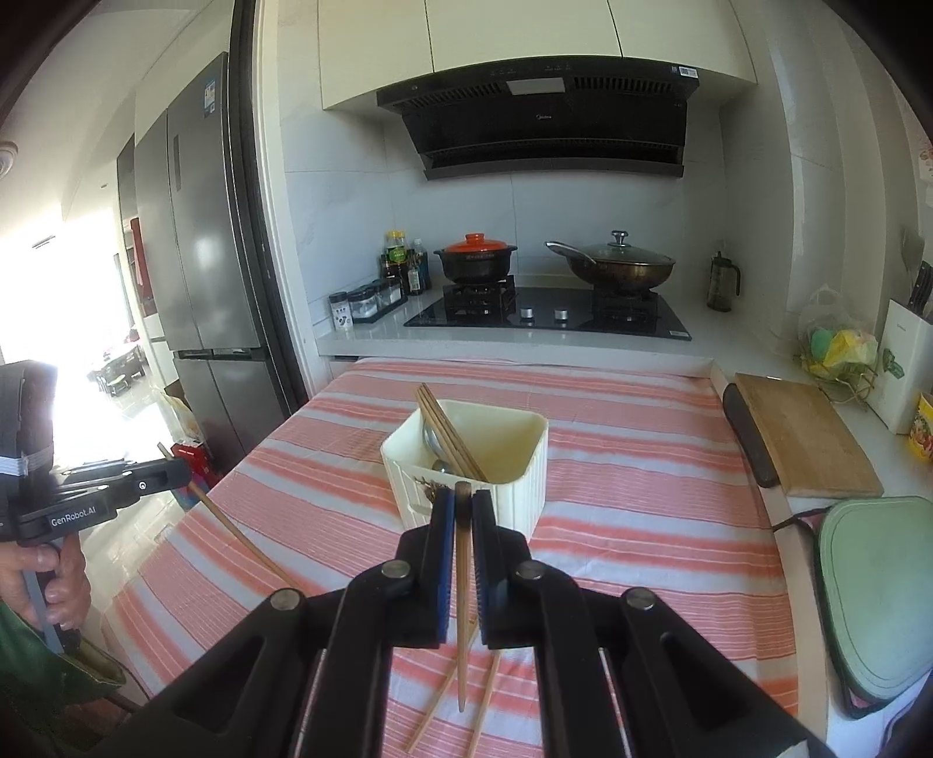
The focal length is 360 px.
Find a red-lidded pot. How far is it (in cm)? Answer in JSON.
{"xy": [476, 257], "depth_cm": 94.4}
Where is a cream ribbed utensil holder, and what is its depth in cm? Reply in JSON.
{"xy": [515, 498], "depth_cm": 32.5}
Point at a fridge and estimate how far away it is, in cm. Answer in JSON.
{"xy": [193, 234], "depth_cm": 86.6}
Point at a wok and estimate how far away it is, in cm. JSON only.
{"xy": [618, 263], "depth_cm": 76.5}
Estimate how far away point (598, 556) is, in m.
0.358
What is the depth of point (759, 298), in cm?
70.1
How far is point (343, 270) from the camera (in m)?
1.048
